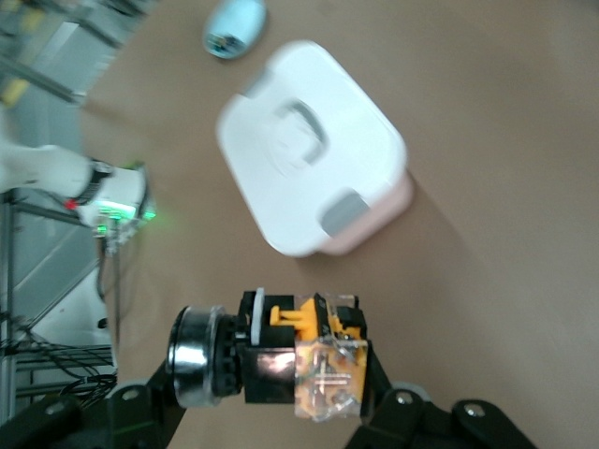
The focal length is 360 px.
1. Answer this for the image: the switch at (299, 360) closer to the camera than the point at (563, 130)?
yes
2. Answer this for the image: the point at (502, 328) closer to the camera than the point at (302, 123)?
yes
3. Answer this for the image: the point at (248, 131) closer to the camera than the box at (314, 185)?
no
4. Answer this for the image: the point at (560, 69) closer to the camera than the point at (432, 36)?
yes
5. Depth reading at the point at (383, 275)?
58.3 centimeters or so.
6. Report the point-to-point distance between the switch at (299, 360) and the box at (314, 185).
I get 41.7 centimeters.
